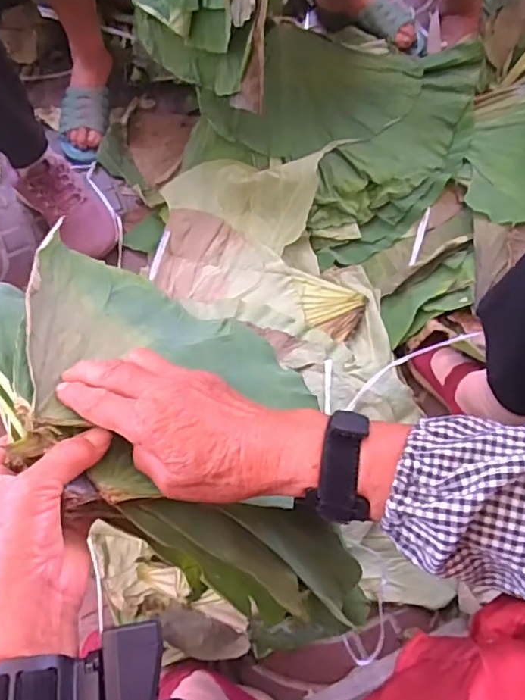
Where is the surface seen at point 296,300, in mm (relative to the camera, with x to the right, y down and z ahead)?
(49, -71, 794)

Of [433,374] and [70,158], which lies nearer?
[433,374]

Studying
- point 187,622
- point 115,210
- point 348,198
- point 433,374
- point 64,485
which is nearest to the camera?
point 64,485

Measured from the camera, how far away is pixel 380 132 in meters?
0.882

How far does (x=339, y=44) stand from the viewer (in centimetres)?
98.7

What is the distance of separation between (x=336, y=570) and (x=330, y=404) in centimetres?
27.5

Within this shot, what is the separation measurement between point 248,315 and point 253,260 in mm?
90

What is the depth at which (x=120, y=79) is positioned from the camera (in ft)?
3.258

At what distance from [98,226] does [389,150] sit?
468 millimetres

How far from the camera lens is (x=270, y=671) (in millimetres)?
667

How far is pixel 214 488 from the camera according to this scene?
1.049ft

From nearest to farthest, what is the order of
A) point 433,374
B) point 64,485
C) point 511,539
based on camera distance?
point 511,539 → point 64,485 → point 433,374

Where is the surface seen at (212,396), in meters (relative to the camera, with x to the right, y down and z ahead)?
(-0.031, 0.029, 0.344)

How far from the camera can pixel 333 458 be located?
307 mm

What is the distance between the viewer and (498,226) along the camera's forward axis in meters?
0.771

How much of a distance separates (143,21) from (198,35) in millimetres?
125

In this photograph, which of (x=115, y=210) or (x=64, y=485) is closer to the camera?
(x=64, y=485)

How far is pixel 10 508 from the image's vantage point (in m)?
0.304

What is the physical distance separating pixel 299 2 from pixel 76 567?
1078mm

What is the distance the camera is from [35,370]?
0.378 m

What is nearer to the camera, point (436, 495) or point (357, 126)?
point (436, 495)

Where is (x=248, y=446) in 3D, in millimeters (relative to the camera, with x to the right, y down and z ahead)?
(-8, 55, 318)
